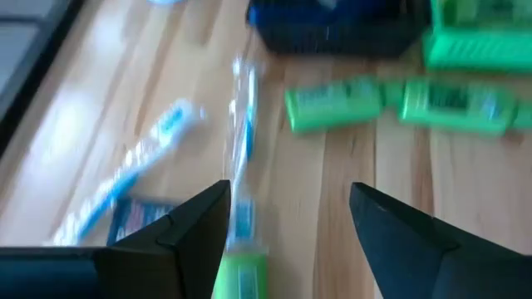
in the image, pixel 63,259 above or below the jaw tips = below
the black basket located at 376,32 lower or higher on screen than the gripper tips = higher
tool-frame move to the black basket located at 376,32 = right: 7.8 centimeters / up: 7.2 centimeters / forward: 14.3 centimeters
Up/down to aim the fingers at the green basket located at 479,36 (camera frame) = up
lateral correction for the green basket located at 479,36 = right
